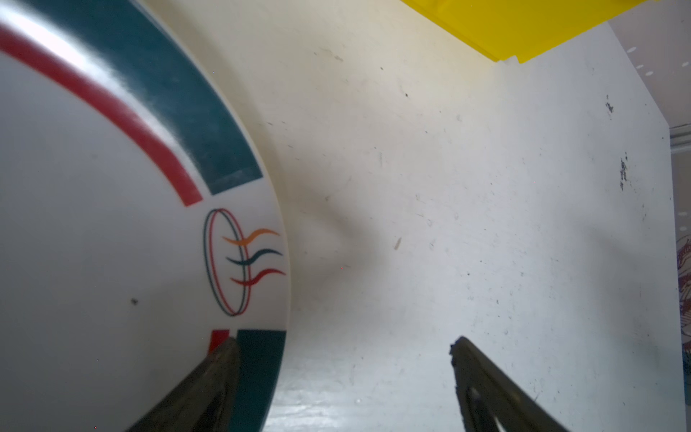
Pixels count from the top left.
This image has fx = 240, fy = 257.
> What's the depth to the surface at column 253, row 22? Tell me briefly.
Depth: 11.3 centimetres.
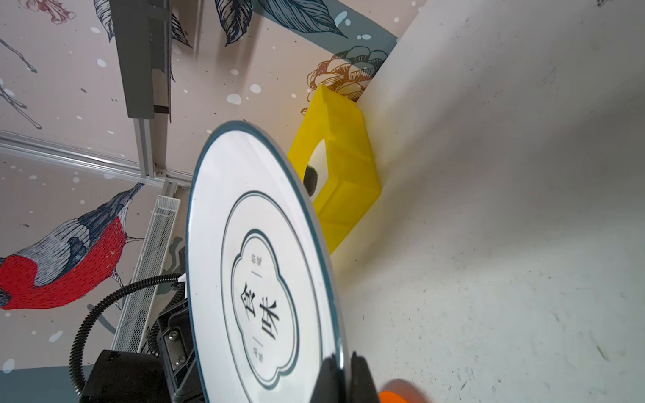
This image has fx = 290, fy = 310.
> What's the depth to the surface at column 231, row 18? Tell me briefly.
Depth: 52.2 centimetres.
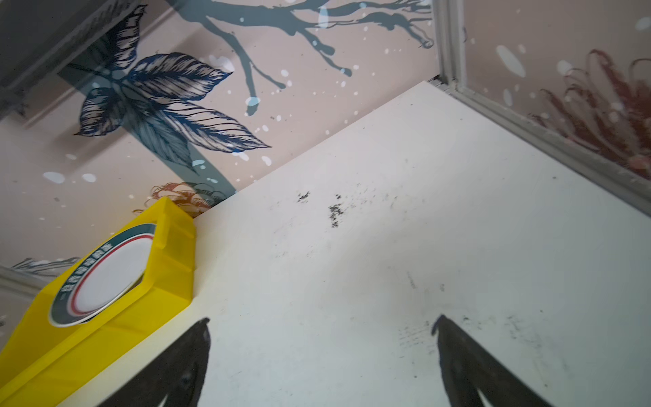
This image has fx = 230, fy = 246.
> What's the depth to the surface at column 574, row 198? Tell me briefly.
Depth: 24.7 centimetres.
